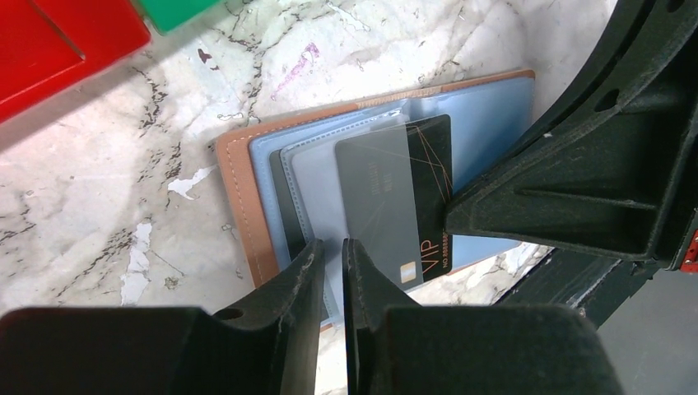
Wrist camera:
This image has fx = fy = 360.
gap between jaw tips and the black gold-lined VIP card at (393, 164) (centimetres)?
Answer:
4.4
